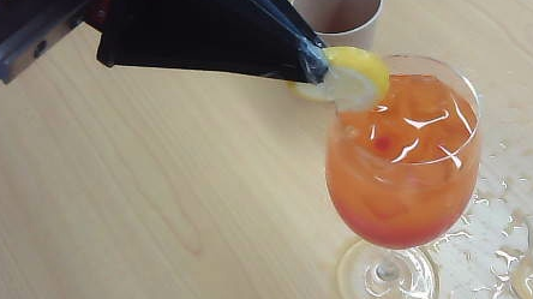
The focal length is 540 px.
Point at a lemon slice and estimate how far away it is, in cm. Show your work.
Location: (357, 82)
Opposite edges: (324, 78), (388, 78)
Apparent size = 388 - 324 = 64 px
Physical size ≈ 2.8 cm
Distance = focal length · physical size / apparent size = 540 · 2.8 / 64 = 23.6 cm
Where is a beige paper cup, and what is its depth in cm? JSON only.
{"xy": [341, 4], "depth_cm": 48.1}
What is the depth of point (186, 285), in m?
0.41
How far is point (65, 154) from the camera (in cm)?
48.6
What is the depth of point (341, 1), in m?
0.48
